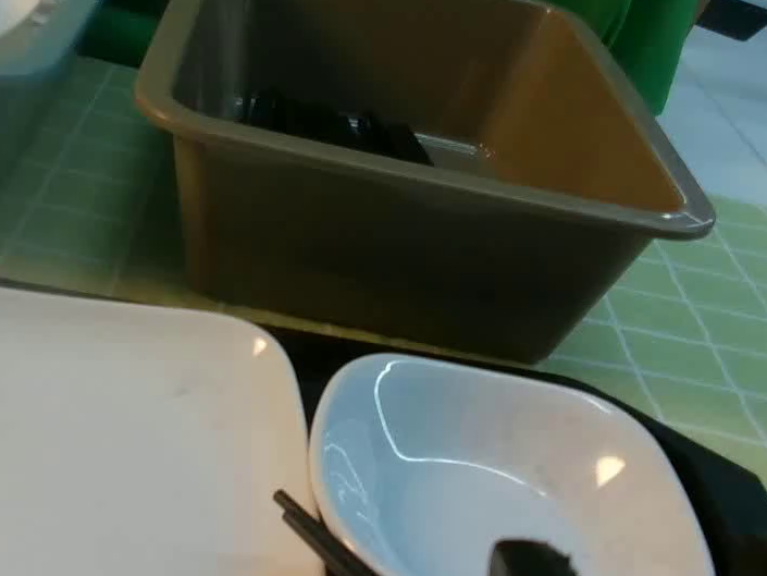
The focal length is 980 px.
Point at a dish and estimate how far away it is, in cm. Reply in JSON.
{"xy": [469, 457], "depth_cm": 37.1}
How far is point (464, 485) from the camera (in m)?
0.357
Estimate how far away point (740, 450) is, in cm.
41.3
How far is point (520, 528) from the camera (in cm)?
34.3
